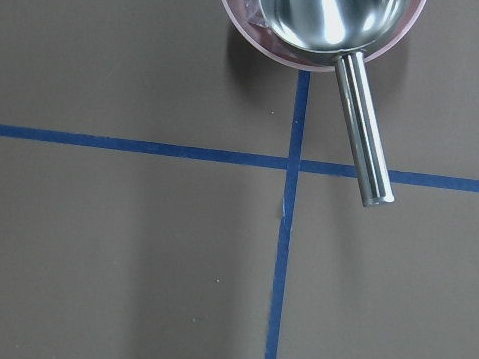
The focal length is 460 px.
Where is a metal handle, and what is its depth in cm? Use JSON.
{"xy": [364, 132], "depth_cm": 27.4}
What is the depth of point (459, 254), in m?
0.38
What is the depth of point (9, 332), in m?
0.40
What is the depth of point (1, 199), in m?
0.40
